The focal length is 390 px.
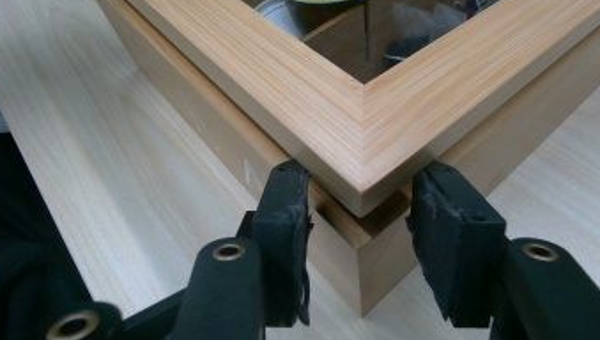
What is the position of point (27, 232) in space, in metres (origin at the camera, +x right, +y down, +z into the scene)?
(-0.189, 0.044, 0.280)

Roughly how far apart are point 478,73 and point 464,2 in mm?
138

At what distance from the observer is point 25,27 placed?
1.092ft

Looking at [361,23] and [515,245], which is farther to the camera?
[361,23]

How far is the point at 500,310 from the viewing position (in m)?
0.070

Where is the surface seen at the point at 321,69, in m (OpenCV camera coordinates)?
(0.006, -0.026, 0.098)

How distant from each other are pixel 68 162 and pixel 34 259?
0.205ft

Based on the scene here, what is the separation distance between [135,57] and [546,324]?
0.869ft

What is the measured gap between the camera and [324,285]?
0.562 feet

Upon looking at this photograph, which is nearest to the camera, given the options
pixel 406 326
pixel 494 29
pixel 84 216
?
pixel 494 29

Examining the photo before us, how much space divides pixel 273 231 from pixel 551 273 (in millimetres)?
48

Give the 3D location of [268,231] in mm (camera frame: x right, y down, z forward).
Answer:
(-6, 11, 72)

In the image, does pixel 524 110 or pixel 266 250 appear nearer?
pixel 266 250

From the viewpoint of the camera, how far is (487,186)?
0.170m

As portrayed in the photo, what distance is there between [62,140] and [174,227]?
0.353 ft

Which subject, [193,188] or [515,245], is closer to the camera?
[515,245]

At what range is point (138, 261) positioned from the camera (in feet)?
0.633

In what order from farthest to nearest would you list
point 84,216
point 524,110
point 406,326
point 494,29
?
point 84,216 → point 406,326 → point 524,110 → point 494,29

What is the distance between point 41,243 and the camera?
25.0cm

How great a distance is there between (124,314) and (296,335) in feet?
0.261

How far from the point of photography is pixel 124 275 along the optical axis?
0.190 m

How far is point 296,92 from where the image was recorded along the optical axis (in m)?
0.094

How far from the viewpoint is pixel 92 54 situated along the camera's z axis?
0.976 ft
